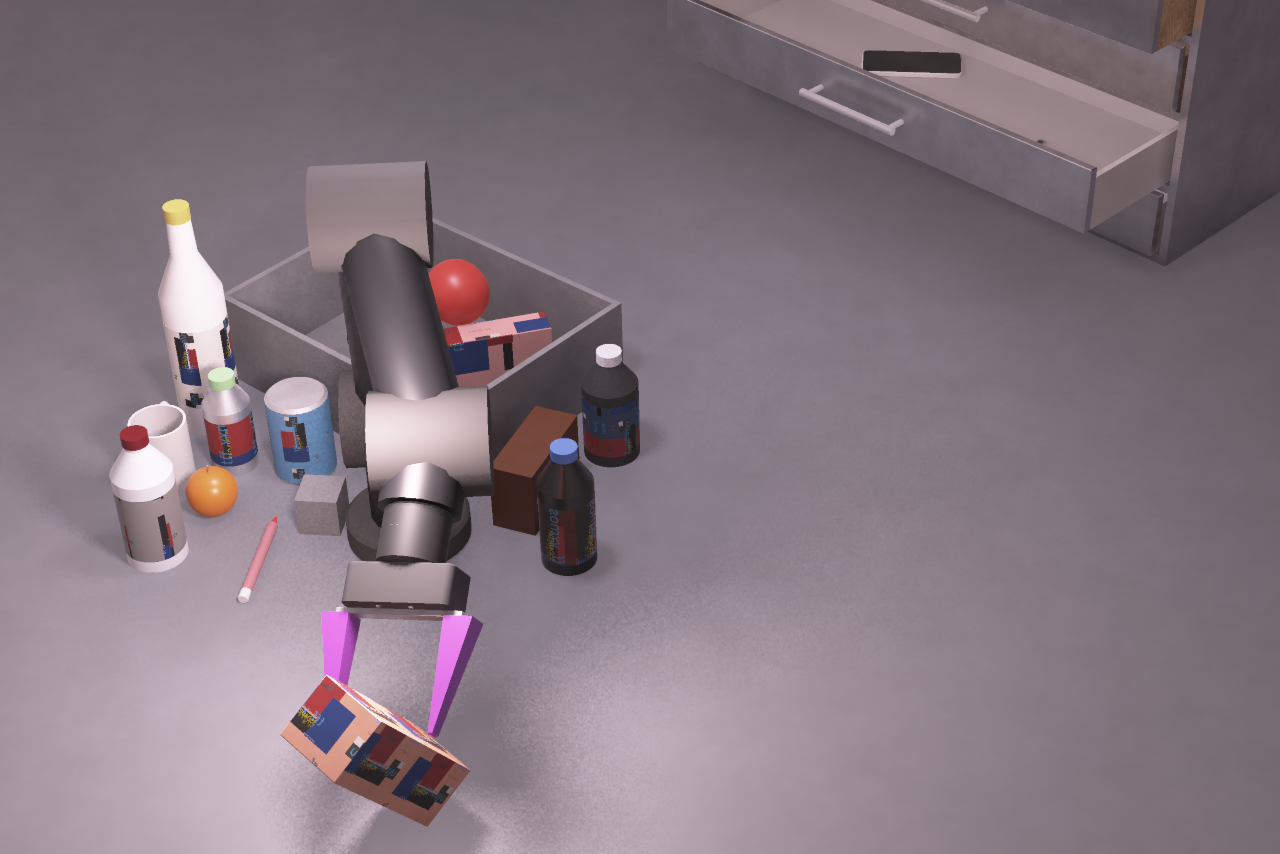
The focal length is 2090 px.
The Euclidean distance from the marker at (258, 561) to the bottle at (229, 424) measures 0.19 meters.
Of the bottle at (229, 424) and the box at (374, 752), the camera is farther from the bottle.
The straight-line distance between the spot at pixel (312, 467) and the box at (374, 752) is 0.67 meters.
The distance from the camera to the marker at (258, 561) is 2.35 meters.
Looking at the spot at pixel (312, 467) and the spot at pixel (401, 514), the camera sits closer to the spot at pixel (401, 514).
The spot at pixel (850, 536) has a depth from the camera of 2.38 meters.
